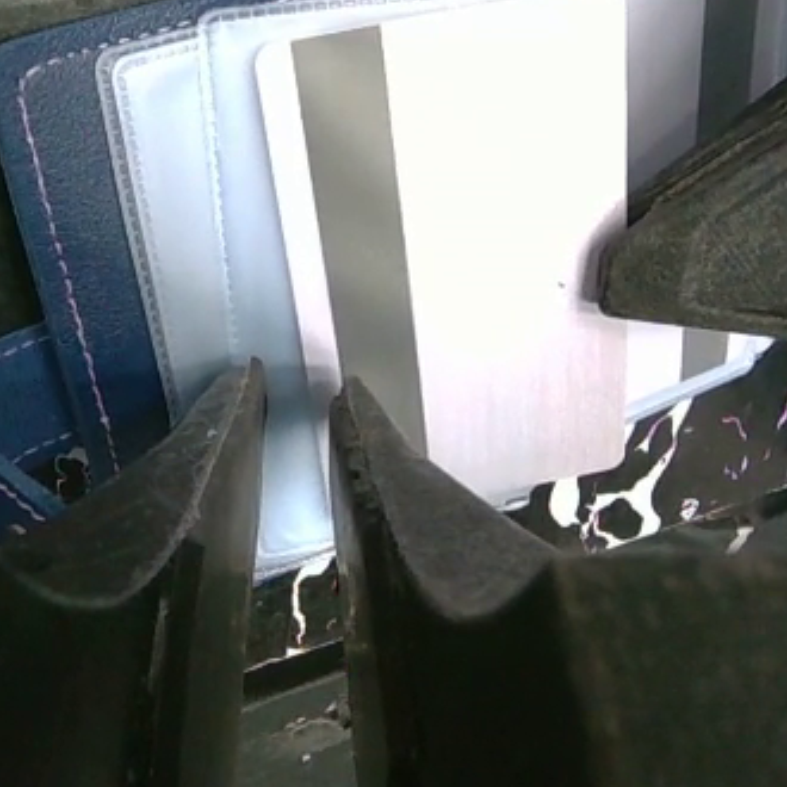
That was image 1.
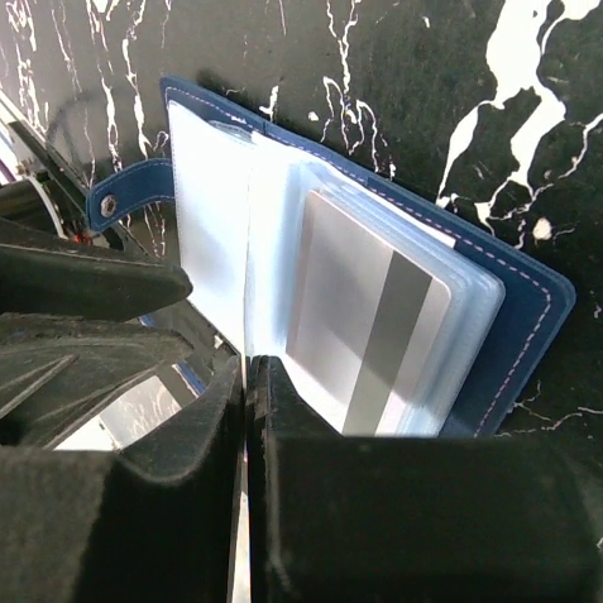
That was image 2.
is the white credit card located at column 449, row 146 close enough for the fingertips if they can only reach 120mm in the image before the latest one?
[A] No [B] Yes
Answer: B
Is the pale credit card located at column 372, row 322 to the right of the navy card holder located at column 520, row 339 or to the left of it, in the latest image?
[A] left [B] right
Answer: A
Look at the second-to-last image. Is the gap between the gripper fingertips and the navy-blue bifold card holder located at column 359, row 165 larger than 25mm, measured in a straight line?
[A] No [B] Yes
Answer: B
